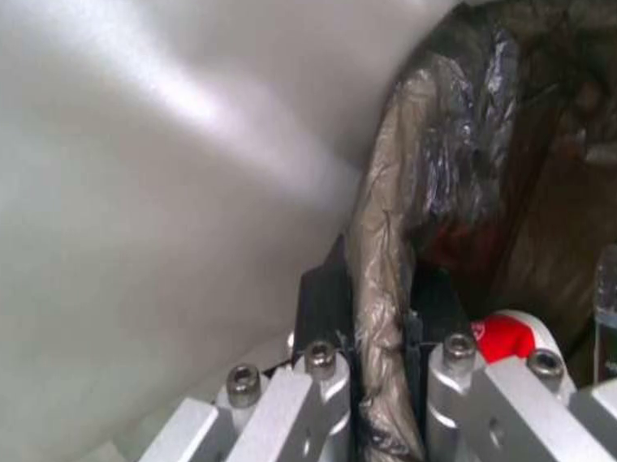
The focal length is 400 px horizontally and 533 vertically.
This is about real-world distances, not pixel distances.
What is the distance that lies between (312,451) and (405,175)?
67 mm

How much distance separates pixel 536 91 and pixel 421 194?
96 mm

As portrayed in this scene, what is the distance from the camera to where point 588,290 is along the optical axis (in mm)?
230

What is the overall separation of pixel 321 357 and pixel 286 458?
2.3 centimetres

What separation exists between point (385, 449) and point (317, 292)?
4.0 centimetres

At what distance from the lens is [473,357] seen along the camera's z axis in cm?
9.1

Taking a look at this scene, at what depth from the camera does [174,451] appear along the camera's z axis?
7.6cm

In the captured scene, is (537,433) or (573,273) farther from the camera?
(573,273)

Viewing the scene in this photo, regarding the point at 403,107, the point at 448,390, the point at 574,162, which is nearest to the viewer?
the point at 448,390

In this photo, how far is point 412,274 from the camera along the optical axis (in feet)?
0.38

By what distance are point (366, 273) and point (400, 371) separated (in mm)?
22

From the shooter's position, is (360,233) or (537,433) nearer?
(537,433)

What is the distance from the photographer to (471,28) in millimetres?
141

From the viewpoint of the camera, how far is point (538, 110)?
0.596 ft

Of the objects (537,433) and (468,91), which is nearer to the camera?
(537,433)

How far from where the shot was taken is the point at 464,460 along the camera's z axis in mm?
92

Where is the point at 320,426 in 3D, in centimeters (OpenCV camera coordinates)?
(0.3, 3.3, 8.7)

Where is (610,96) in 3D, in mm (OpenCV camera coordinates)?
(142, -48, 178)

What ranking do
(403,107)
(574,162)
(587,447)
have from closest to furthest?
(587,447) → (403,107) → (574,162)

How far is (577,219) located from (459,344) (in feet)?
0.55

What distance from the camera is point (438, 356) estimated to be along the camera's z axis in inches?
3.71

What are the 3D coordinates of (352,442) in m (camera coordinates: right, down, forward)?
(0.011, 0.040, 0.099)

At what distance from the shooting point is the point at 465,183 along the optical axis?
13.3 centimetres
